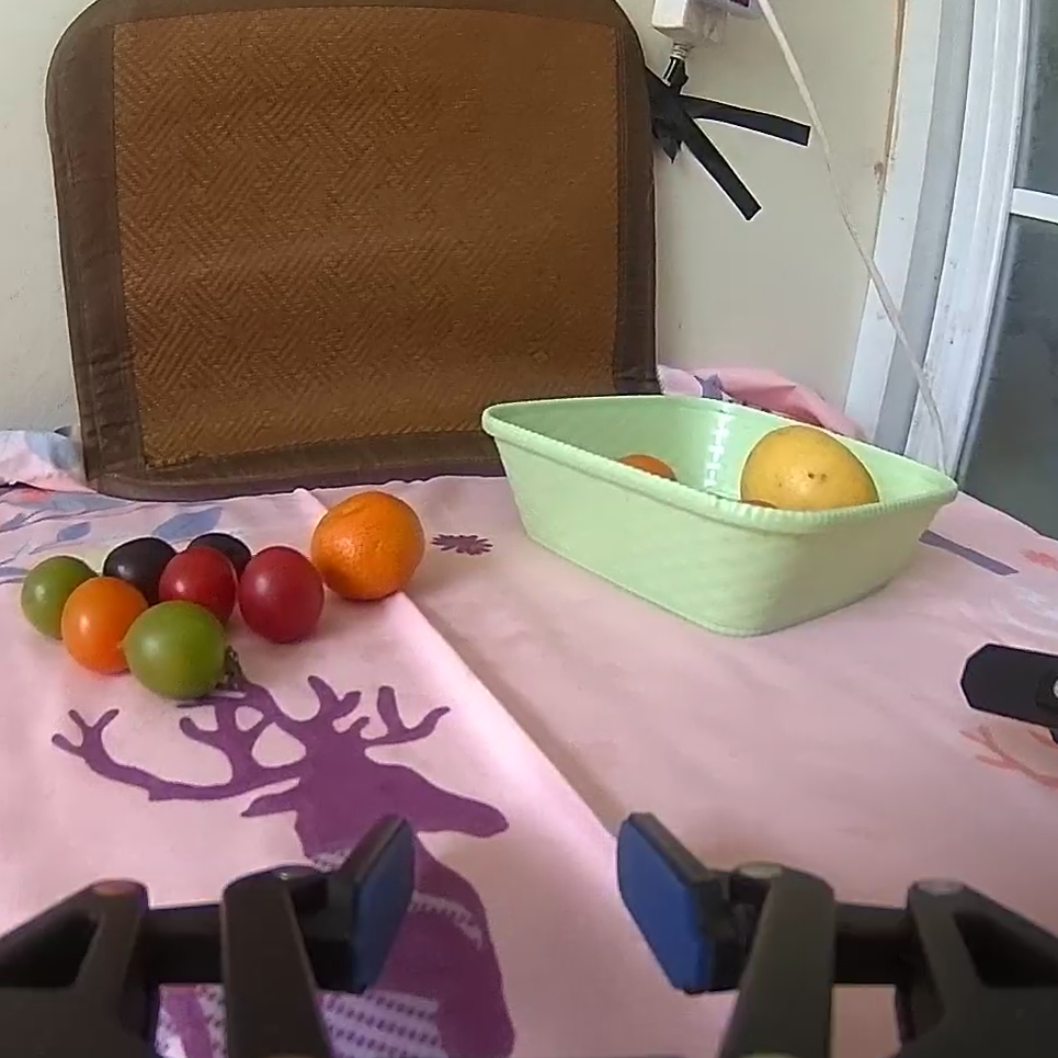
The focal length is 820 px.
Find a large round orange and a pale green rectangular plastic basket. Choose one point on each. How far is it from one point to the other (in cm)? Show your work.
Large round orange: at (364, 549), depth: about 27.4 cm
Pale green rectangular plastic basket: at (741, 569), depth: about 27.0 cm
Difference across the image: about 12.8 cm
Depth difference = 27.4 - 27.0 = 0.4 cm
Distance = sqrt(difference across the image^2 + depth difference^2) = sqrt(12.8^2 + 0.4^2) = 12.8 cm
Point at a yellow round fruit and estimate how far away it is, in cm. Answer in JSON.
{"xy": [803, 470], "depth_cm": 31.6}
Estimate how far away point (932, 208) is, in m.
0.585
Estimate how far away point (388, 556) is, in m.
0.277
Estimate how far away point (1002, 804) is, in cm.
21.6
